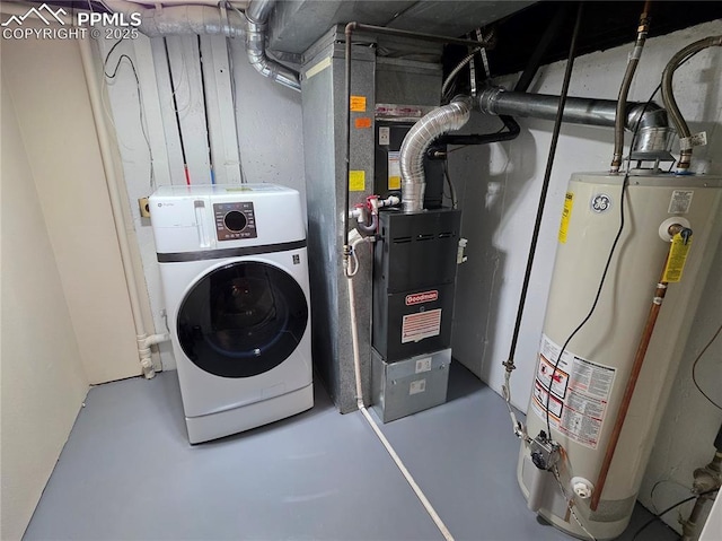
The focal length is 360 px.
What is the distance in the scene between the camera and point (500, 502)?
4.82 feet

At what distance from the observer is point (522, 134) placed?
1757 mm

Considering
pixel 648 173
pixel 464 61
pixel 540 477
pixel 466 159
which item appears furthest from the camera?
pixel 466 159

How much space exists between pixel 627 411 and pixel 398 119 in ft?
4.73

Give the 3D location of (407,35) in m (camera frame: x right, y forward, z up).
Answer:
(0.17, 1.34, 0.86)

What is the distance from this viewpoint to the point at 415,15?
136 centimetres

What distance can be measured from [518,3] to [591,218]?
79 centimetres

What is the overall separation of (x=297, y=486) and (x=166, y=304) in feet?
3.07

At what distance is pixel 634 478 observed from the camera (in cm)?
125

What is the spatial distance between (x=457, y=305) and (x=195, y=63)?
6.72ft

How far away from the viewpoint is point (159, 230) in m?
1.42

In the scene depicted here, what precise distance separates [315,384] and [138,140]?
5.49ft

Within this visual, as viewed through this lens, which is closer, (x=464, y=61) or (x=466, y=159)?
(x=464, y=61)

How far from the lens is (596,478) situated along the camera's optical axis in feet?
4.06

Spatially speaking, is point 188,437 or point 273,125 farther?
point 273,125

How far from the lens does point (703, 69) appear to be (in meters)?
1.11

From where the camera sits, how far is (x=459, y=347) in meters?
2.42

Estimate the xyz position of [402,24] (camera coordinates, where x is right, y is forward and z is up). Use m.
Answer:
(0.17, 1.46, 0.99)

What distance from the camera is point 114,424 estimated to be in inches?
74.0

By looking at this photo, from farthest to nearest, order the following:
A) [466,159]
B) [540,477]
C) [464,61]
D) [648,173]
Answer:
[466,159] → [464,61] → [540,477] → [648,173]

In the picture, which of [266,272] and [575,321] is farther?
[266,272]

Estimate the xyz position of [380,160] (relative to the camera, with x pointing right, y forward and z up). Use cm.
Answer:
(9, 173, 52)

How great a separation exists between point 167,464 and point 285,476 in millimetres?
550
